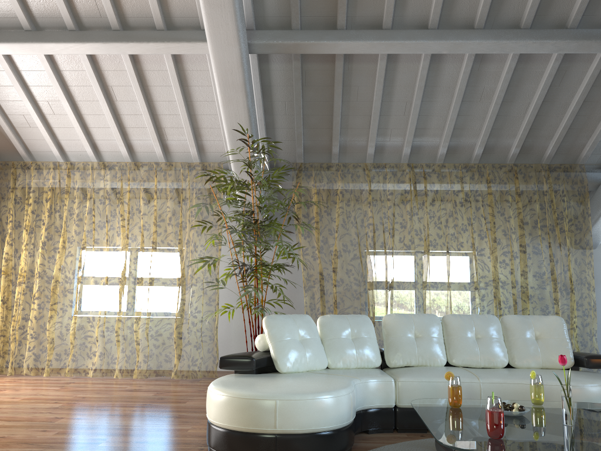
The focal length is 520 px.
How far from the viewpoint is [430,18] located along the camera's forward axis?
4784mm

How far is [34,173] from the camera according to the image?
48.6 ft

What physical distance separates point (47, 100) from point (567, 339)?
5658 millimetres

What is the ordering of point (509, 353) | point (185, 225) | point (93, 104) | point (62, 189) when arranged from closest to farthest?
point (509, 353), point (93, 104), point (185, 225), point (62, 189)

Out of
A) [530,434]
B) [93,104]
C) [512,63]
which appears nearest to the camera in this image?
[530,434]

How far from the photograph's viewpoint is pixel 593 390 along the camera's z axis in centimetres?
348

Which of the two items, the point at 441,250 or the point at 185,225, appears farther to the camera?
the point at 185,225

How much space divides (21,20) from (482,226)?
951 cm

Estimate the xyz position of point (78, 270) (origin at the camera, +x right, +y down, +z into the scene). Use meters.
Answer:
(-8.97, 1.82, 21.07)

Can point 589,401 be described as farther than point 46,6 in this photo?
No

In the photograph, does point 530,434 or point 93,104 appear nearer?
point 530,434

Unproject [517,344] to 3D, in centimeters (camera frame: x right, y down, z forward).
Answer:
(170, 93, 407)

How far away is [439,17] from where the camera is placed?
4.84 meters

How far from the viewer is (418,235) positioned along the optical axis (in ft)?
38.5

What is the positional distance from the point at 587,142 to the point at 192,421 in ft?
17.5

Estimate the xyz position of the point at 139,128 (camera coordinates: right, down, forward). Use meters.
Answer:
(-1.88, -1.13, 6.11)

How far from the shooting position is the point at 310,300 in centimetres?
1213

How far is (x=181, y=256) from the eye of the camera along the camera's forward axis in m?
19.8

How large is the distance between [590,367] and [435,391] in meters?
1.26

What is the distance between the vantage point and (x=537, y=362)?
400 centimetres

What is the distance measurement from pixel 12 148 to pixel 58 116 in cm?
96

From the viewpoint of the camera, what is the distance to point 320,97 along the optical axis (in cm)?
565

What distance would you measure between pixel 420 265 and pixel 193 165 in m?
6.43
